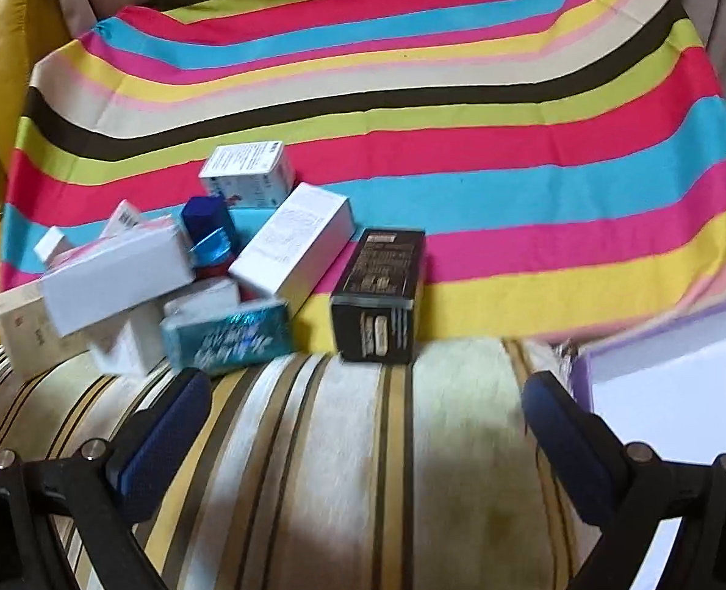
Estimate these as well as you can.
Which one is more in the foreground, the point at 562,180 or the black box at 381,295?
black box at 381,295
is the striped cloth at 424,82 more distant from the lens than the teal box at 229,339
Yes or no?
Yes
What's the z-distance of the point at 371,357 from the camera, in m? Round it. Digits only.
0.17
